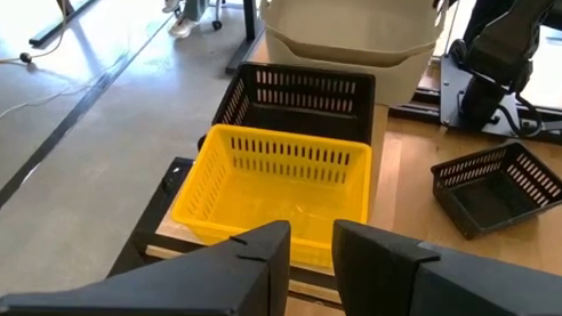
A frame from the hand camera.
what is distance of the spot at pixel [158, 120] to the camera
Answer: Maybe 216.1 centimetres.
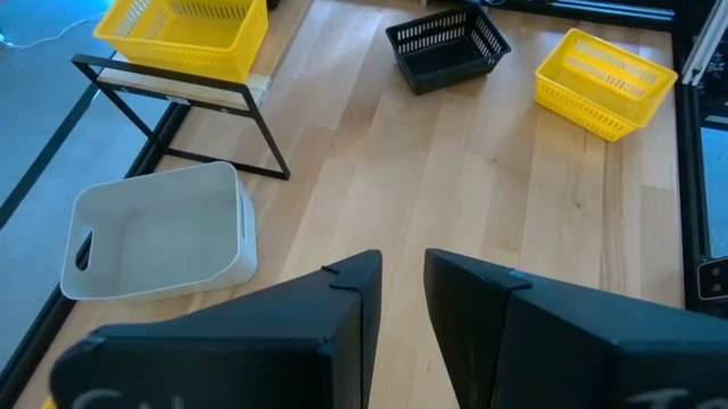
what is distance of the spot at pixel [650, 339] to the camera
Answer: Maybe 4.1 centimetres.
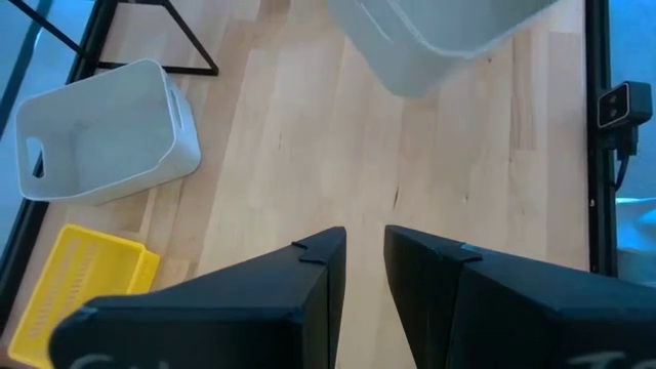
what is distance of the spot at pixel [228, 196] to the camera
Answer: Maybe 45.7 centimetres.
